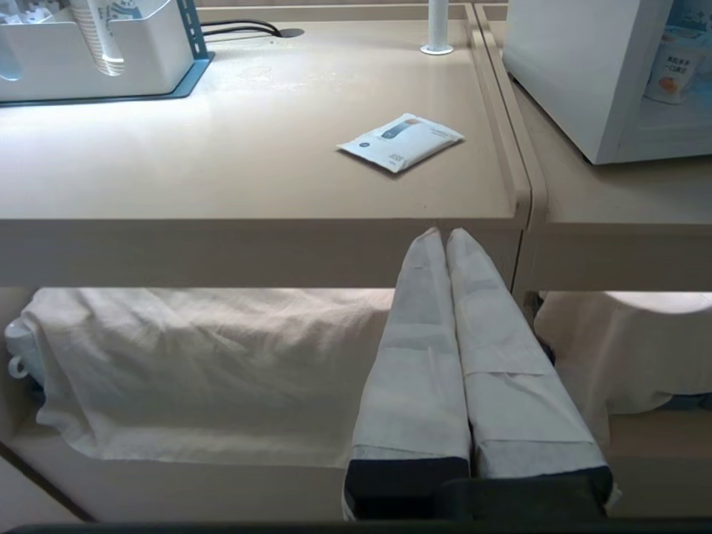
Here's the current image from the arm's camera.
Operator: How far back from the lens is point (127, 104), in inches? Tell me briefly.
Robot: The distance between the lens and point (127, 104) is 28.1 in.
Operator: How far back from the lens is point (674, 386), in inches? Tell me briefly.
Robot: The distance between the lens and point (674, 386) is 29.2 in.
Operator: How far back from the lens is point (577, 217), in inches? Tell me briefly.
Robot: The distance between the lens and point (577, 217) is 17.7 in.
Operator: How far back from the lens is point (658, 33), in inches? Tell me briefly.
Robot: The distance between the lens and point (658, 33) is 15.8 in.
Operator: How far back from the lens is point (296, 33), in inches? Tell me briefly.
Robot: The distance between the lens and point (296, 33) is 36.6 in.
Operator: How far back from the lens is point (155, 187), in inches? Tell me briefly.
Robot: The distance between the lens and point (155, 187) is 21.2 in.
